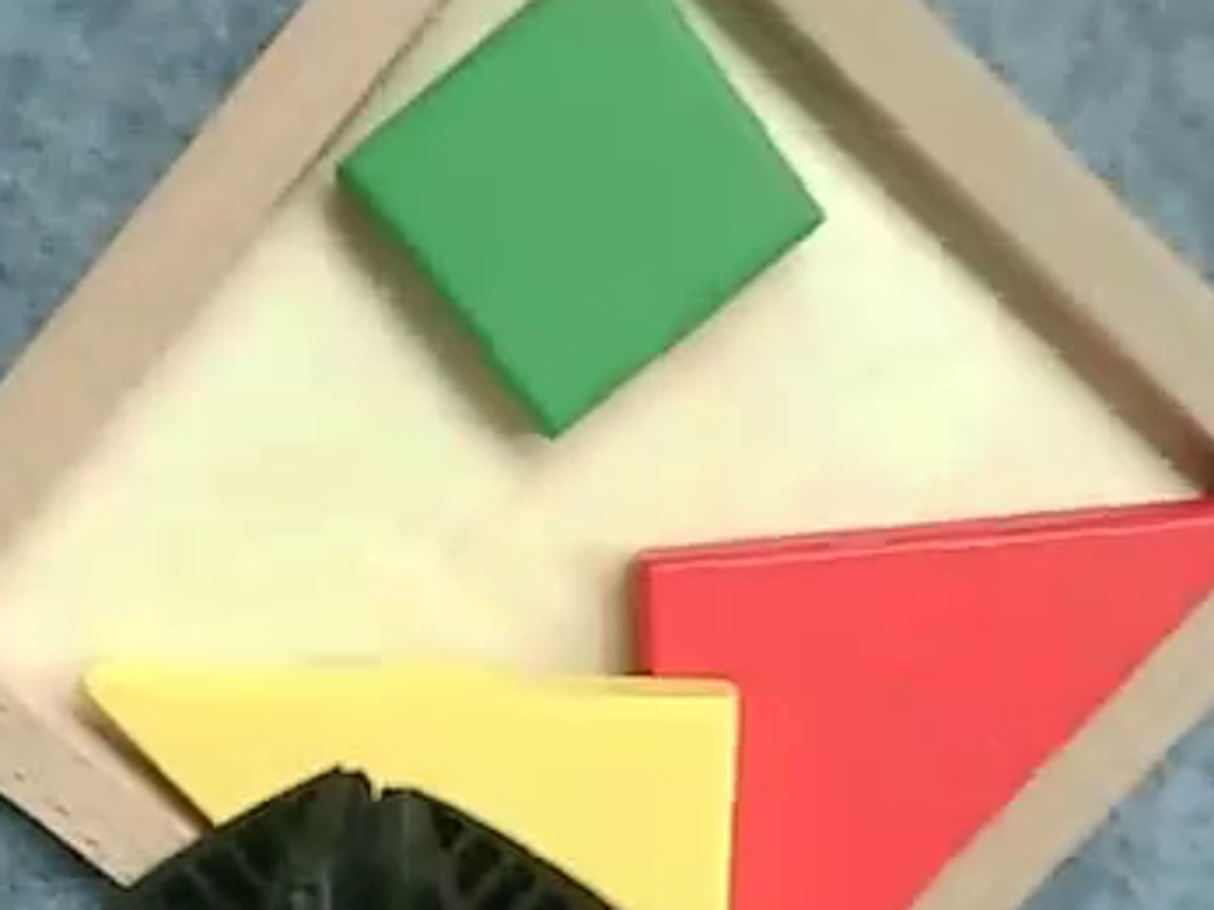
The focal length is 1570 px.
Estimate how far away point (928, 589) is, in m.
0.17
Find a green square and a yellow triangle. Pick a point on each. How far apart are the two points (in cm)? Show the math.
Green square: pixel (579, 183), depth ~ 15.5 cm
Yellow triangle: pixel (509, 761), depth ~ 16.2 cm
Gap in the image plane ~ 5.8 cm
Depth gap = 16.2 - 15.5 = 0.7 cm
Straight-line distance = sqrt(gap in the image plane**2 + depth gap**2) = sqrt(5.8**2 + 0.7**2) = 5.8 cm
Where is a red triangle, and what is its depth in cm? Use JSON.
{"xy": [928, 680], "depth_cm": 16.8}
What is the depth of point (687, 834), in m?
0.17
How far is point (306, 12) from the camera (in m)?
0.16
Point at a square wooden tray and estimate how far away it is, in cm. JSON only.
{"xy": [19, 467], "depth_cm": 16.6}
